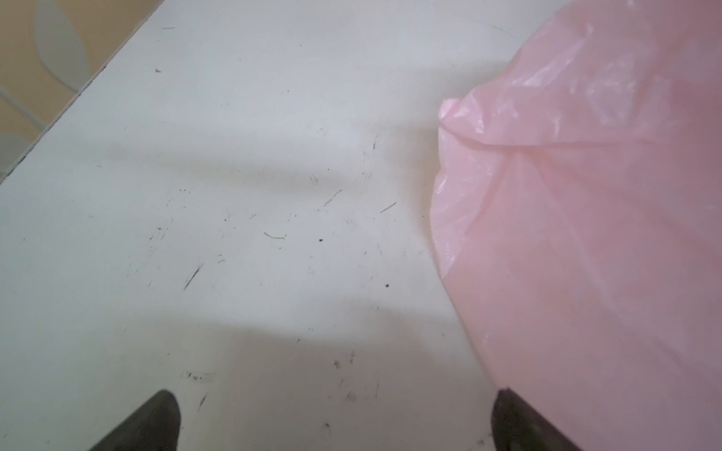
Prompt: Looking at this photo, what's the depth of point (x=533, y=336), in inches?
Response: roughly 5.6 inches

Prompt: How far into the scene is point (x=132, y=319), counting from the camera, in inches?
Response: roughly 5.5 inches

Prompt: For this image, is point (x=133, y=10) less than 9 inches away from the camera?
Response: no

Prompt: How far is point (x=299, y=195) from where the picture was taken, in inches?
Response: roughly 7.0 inches

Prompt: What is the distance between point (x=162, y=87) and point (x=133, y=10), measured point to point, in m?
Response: roughly 0.193 meters

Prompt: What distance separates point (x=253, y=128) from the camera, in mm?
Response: roughly 207 millimeters

